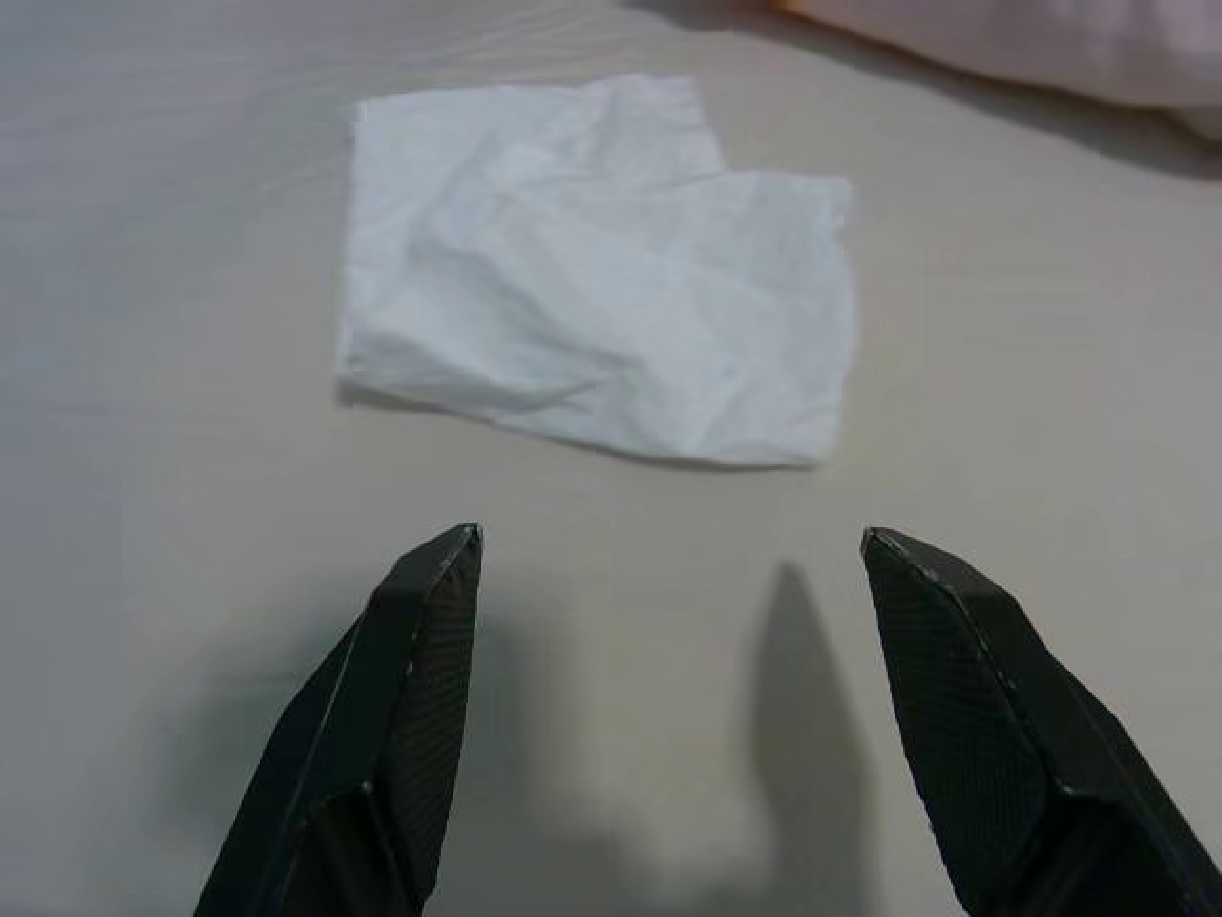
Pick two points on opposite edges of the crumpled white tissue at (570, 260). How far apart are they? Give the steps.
Real size ≈ 12.1 cm
Edge pixels: (346, 243), (852, 283)
Size in the image = √((852 − 346)² + (283 − 243)²) = 508 px
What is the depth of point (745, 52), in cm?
22.0
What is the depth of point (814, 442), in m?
0.149
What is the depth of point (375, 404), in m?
0.170
